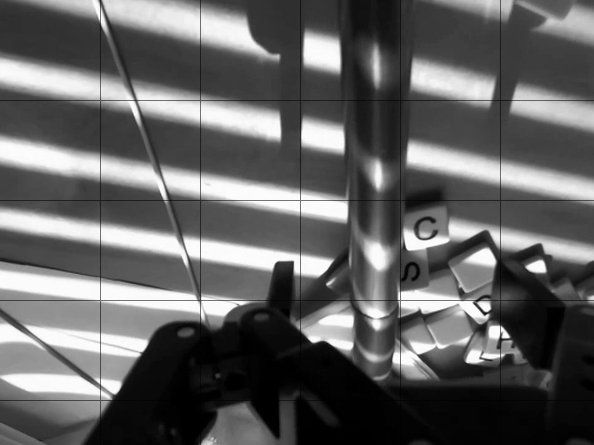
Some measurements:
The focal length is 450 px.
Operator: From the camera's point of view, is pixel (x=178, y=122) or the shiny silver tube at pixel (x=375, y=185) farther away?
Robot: pixel (x=178, y=122)
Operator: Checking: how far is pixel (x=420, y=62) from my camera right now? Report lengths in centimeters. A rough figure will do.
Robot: about 16cm
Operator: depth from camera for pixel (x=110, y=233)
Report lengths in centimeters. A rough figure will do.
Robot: about 18cm
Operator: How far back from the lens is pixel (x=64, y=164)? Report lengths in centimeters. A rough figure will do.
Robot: about 17cm
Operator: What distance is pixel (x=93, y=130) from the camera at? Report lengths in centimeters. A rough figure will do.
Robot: about 16cm
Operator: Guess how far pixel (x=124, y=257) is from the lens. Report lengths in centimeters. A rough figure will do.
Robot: about 19cm
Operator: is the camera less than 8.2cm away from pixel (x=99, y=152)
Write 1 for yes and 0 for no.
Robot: 0
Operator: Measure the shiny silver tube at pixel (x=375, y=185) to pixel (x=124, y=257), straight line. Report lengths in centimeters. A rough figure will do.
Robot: about 11cm
